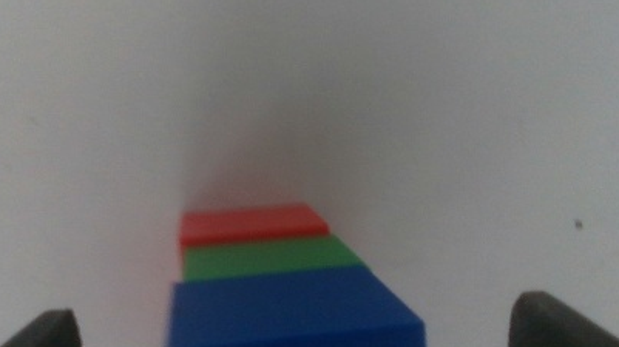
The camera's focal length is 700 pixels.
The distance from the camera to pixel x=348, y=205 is 27.3 cm.
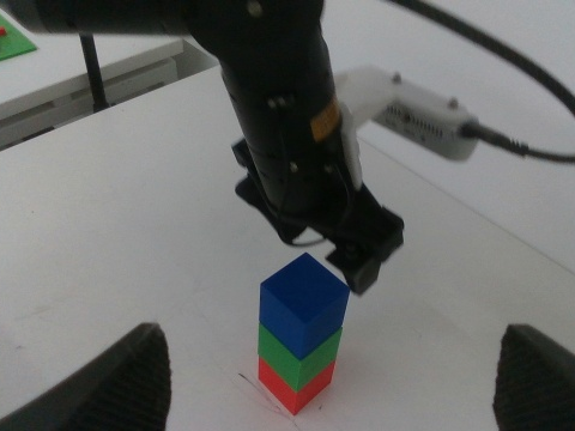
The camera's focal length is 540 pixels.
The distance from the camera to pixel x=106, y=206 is 65.7 cm.
